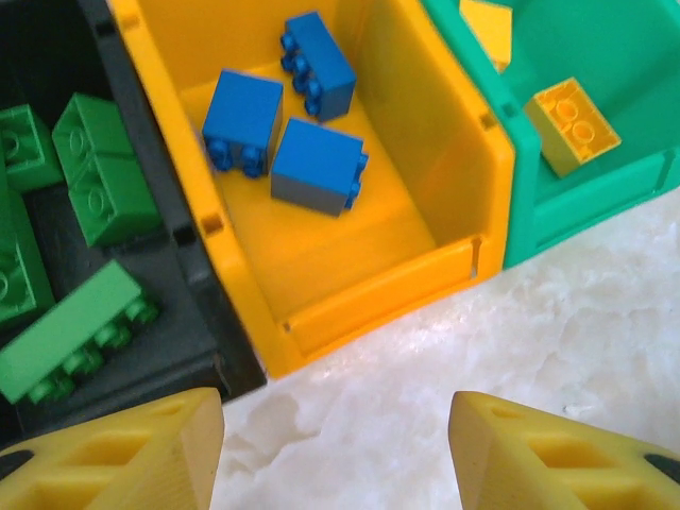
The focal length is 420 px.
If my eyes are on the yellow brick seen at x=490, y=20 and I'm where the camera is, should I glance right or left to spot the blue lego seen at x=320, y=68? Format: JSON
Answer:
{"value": "left"}
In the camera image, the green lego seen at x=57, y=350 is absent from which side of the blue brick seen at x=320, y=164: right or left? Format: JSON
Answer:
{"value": "right"}
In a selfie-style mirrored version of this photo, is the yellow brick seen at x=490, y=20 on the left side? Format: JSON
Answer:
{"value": "yes"}
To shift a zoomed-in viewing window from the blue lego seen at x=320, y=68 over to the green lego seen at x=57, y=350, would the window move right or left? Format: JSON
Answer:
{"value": "left"}
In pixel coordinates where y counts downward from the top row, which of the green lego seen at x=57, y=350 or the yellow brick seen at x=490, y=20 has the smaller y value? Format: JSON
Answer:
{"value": "the yellow brick"}
